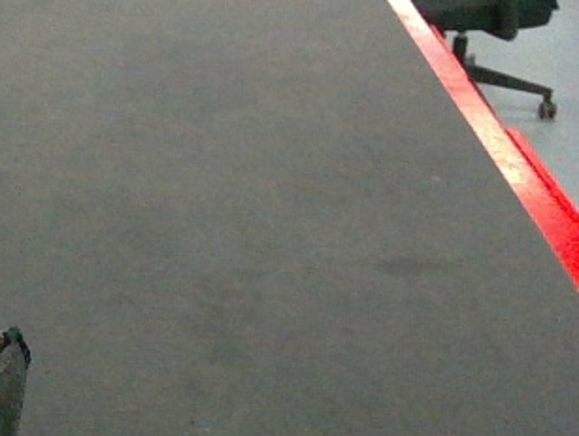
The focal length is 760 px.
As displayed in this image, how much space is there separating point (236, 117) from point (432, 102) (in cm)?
18.4

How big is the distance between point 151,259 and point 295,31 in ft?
1.517

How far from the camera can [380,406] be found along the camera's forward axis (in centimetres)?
38.3

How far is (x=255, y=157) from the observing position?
1.971 ft

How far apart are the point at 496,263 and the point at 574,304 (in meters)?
0.054

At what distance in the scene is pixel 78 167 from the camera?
57.2 centimetres

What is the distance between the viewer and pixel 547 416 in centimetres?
38.2

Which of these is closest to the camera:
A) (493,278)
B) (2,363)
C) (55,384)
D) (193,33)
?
(2,363)

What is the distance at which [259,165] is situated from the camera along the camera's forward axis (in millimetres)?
588

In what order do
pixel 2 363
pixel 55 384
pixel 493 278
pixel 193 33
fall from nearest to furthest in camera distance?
pixel 2 363 < pixel 55 384 < pixel 493 278 < pixel 193 33

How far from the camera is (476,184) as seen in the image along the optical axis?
57.5cm

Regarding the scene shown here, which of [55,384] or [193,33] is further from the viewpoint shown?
[193,33]

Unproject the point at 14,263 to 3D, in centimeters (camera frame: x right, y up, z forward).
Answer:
(-17.1, -2.8, 46.7)

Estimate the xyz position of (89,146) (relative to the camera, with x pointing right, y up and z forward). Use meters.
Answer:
(-0.161, 0.058, 0.604)

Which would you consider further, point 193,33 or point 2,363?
point 193,33

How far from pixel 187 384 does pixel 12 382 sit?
301 mm

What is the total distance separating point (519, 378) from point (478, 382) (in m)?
0.022

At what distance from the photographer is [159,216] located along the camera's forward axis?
1.700 feet

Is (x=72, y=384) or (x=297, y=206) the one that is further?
(x=297, y=206)

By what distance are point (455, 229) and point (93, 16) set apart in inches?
21.86

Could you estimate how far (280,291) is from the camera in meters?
0.453

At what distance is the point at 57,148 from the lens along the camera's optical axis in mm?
599

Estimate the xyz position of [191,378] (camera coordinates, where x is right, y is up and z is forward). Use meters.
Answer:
(-0.051, -0.082, 0.391)
